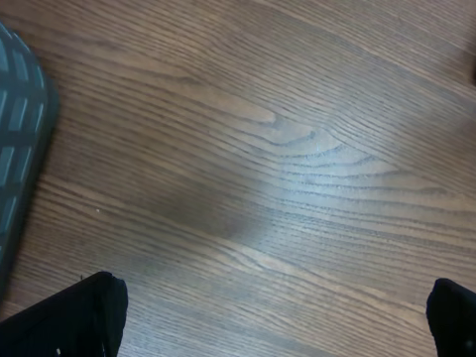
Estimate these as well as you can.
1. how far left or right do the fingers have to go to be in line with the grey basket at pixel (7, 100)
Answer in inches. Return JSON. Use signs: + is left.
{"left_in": 6.0}
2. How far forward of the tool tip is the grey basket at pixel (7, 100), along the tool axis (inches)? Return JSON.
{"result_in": 4.5}
